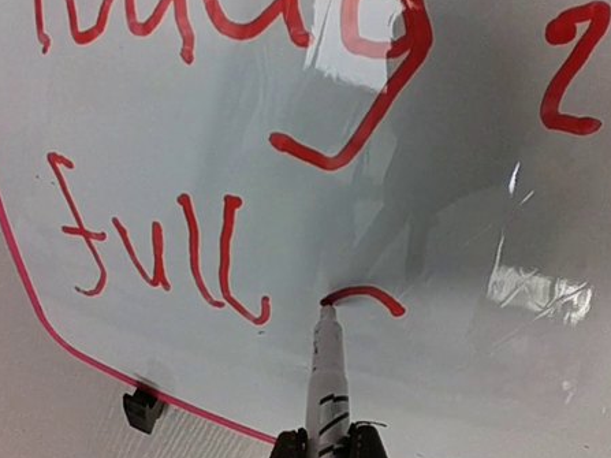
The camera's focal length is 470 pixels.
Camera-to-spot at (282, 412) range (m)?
0.195 m

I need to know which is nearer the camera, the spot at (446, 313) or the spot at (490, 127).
the spot at (490, 127)

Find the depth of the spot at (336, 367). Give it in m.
0.112 m

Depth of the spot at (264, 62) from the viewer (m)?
0.103 m

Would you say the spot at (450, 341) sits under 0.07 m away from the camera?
no

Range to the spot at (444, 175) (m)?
0.105 m

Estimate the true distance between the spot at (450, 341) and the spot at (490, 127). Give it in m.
0.071 m

